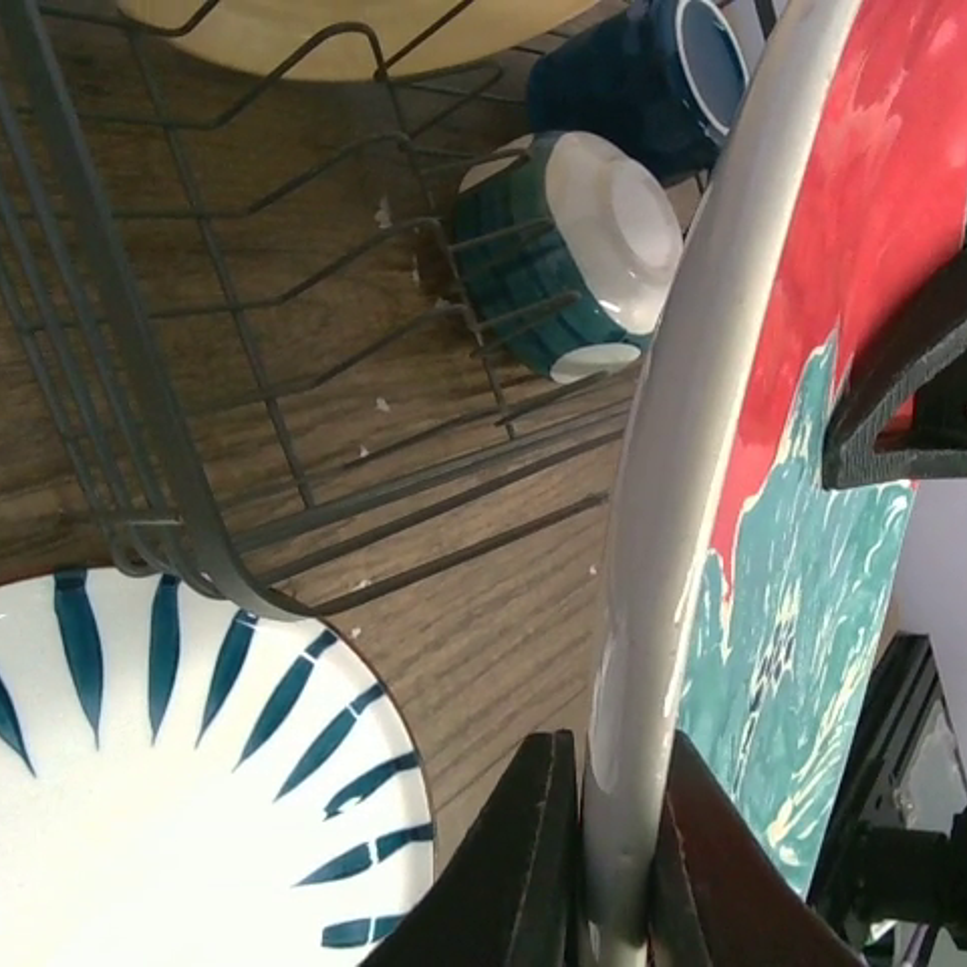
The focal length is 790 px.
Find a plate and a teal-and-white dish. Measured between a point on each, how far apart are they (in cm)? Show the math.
Plate: pixel (188, 776), depth ≈ 23.1 cm
Teal-and-white dish: pixel (605, 246), depth ≈ 32.4 cm
Gap across the image ≈ 22.2 cm
Depth gap = 32.4 - 23.1 = 9.3 cm
Total distance = sqrt(gap across the image^2 + depth gap^2) = sqrt(22.2^2 + 9.3^2) = 24.1 cm
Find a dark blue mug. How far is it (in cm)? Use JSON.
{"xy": [649, 79], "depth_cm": 35.7}
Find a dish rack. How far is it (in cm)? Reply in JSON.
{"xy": [158, 434], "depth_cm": 14.1}
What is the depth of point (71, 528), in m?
0.224
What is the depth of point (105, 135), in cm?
25.1
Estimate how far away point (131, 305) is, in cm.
13.8
